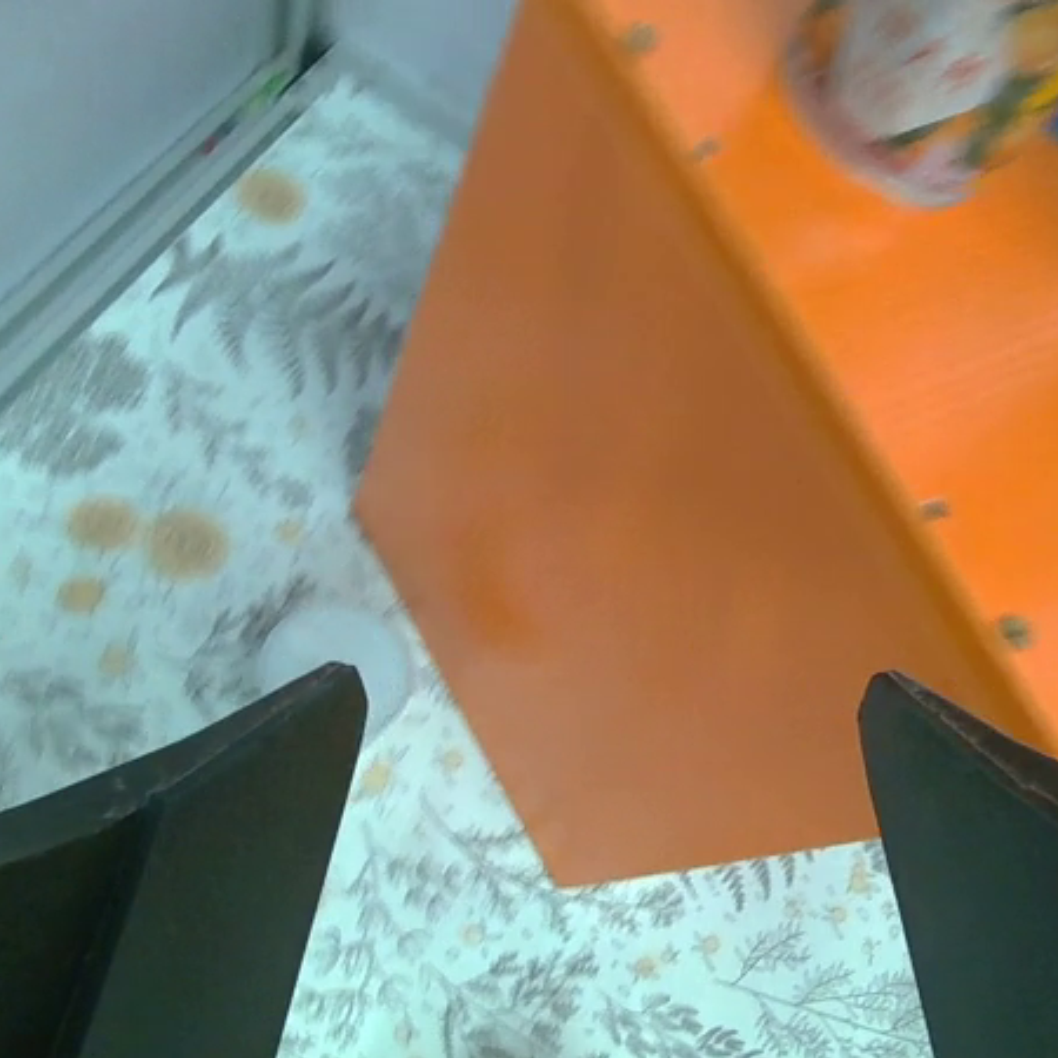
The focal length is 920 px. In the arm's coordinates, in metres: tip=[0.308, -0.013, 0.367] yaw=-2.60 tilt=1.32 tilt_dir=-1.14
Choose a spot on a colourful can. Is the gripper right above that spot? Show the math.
Colourful can: pixel (925, 92)
Spot straight below the gripper: (326, 886)
Error right in the picture: about 0.070 m
Error up in the picture: about 0.146 m
Picture right, in the arm's axes = (cos(yaw), sin(yaw)) = (cos(-2.60), sin(-2.60)) = (-0.857, -0.516)
Picture up, in the arm's axes = (-sin(yaw), cos(yaw)) = (0.516, -0.857)
Move = error right * picture right + error up * picture up = 0.070 * (-0.857, -0.516) + 0.146 * (0.516, -0.857) = (0.015, -0.161) m
Target = tip + move = (0.308, -0.013) + (0.015, -0.161) = (0.323, -0.174) m
Length of the move = sqrt(0.015^2 + (-0.161)^2) = 0.162 m
Lined up (within 0.02 m)? 0.162 >= 0.02, so no
